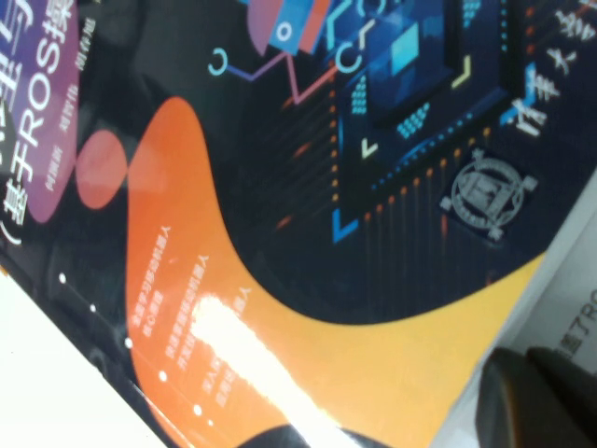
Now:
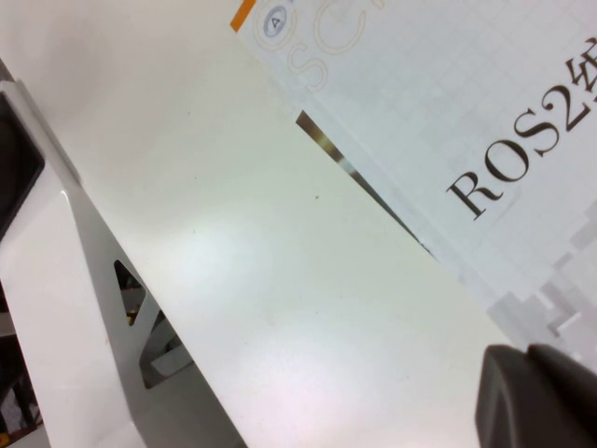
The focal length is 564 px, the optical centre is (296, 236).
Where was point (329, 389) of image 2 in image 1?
out of view
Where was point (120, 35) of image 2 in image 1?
out of view
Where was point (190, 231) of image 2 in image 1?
out of view
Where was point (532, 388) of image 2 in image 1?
on the gripper
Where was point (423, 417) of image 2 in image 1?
out of view
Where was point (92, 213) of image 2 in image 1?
out of view
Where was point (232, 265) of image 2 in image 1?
out of view
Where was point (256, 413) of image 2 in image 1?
out of view
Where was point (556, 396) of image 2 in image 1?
on the gripper
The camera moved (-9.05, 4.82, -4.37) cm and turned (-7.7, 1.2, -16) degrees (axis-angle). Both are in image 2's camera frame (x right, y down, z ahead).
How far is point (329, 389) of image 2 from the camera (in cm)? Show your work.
In image 1: out of view, so can't triangulate
Estimated depth ~ 27.7 cm
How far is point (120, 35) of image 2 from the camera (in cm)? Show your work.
In image 1: out of view, so can't triangulate
Estimated depth ~ 34.8 cm
